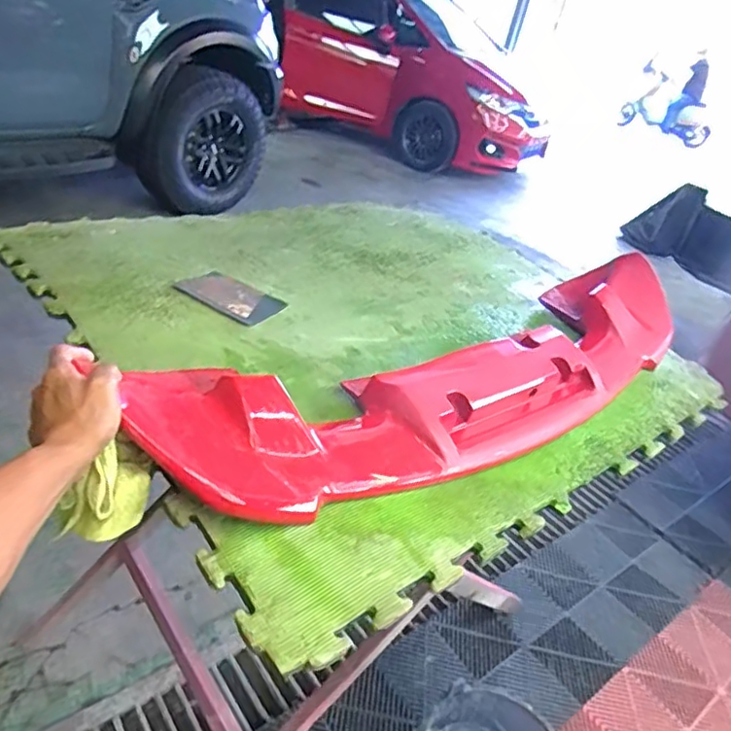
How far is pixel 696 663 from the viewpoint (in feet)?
5.484

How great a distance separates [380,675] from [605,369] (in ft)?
3.063

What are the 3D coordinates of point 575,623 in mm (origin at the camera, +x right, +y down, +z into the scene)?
(592, 726, 1733)

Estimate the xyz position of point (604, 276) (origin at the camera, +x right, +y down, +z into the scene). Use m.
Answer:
(0.473, -0.176, 1.221)

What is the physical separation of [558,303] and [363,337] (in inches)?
17.20

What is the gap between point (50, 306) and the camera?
84.7 centimetres

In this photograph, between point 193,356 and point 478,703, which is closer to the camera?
point 193,356

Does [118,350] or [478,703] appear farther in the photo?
[478,703]

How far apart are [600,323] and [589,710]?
3.344ft

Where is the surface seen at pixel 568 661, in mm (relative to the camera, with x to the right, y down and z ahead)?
(533, 778, 1619)

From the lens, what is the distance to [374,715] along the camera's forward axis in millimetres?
1405

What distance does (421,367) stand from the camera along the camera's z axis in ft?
2.757

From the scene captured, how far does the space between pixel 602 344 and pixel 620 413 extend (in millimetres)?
138

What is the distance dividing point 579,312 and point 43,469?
3.145ft

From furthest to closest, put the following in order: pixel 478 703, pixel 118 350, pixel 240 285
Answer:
pixel 478 703, pixel 240 285, pixel 118 350

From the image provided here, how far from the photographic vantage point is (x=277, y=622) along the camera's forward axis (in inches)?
22.33

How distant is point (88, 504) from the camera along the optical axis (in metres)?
0.566

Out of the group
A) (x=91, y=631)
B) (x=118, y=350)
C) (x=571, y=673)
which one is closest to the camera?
(x=118, y=350)

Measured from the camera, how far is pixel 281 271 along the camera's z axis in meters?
1.110

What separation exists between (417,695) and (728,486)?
5.252 feet

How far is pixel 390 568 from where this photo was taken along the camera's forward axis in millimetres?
637

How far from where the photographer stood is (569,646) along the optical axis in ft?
5.429

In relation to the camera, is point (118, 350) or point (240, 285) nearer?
point (118, 350)
